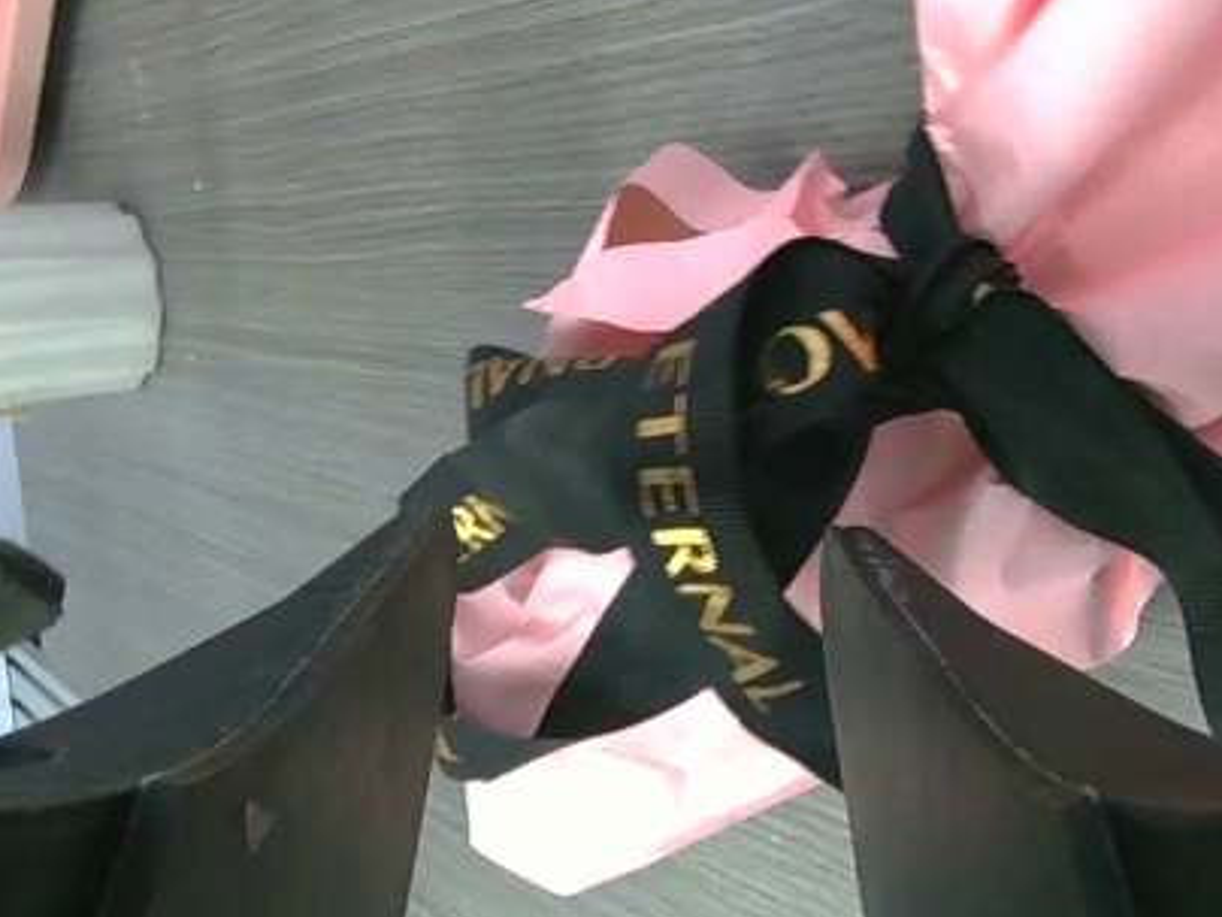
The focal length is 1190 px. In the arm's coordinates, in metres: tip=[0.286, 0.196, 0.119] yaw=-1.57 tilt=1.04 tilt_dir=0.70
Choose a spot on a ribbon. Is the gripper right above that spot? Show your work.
Ribbon: pixel (748, 476)
Spot straight below the gripper: (704, 532)
Gap right in the picture ≈ 0.003 m
Gap up in the picture ≈ 0.007 m
Picture right, in the arm's axes = (cos(yaw), sin(yaw)) = (cos(-1.57), sin(-1.57)) = (0.001, -1.000)
Picture up, in the arm's axes = (-sin(yaw), cos(yaw)) = (1.000, 0.001)
Move = gap right · picture right + gap up · picture up = 0.003 · (0.001, -1.000) + 0.007 · (1.000, 0.001) = (0.007, -0.003) m
New position = tip + move = (0.286, 0.196) + (0.007, -0.003) = (0.293, 0.193) m
Distance to move = √(0.007² + (-0.003)²) = 0.008 m
Lined up (within 0.02 m)? 0.008 < 0.02, so yes
